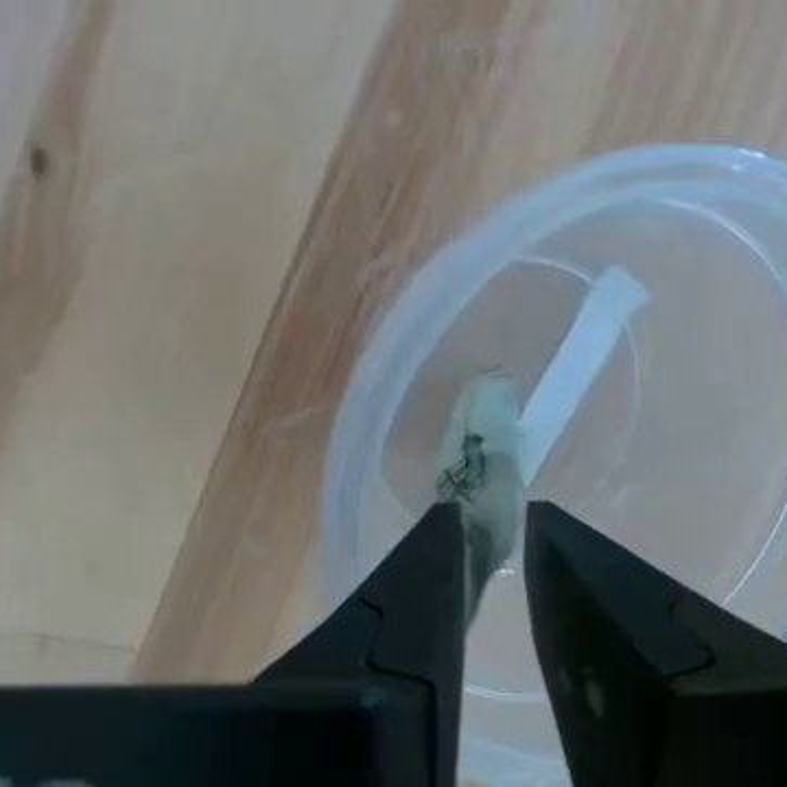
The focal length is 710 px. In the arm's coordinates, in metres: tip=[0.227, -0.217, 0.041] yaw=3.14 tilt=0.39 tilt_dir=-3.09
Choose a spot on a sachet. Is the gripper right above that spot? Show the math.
Sachet: at (482, 455)
Spot straight below the gripper: (466, 503)
Error right in the image ~ 0.003 m
Error up in the image ~ 0.008 m
Image right, in the arm's axes = (cos(yaw), sin(yaw)) = (cos(3.14), sin(3.14)) = (-1.000, 0.002)
Image up, in the arm's axes = (-sin(yaw), cos(yaw)) = (-0.002, -1.000)
Move = error right * image right + error up * image up = 0.003 * (-1.000, 0.002) + 0.008 * (-0.002, -1.000) = (-0.003, -0.008) m
Target = tip + move = (0.227, -0.217) + (-0.003, -0.008) = (0.224, -0.225) m
Length of the move = sqrt((-0.003)**2 + (-0.008)**2) = 0.009 m
Lined up (within 0.02 m)? 0.009 < 0.02, so yes
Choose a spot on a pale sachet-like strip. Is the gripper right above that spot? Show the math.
Pale sachet-like strip: at (576, 366)
Spot straight below the gripper: (466, 503)
Error right in the image ~ 0.040 m
Error up in the image ~ 0.011 m
Image right, in the arm's axes = (cos(yaw), sin(yaw)) = (cos(3.14), sin(3.14)) = (-1.000, 0.002)
Image up, in the arm's axes = (-sin(yaw), cos(yaw)) = (-0.002, -1.000)
Move = error right * image right + error up * image up = 0.040 * (-1.000, 0.002) + 0.011 * (-0.002, -1.000) = (-0.040, -0.011) m
Target = tip + move = (0.227, -0.217) + (-0.040, -0.011) = (0.187, -0.228) m
Length of the move = sqrt((-0.040)**2 + (-0.011)**2) = 0.041 m
Lined up (within 0.02 m)? 0.041 >= 0.02, so no
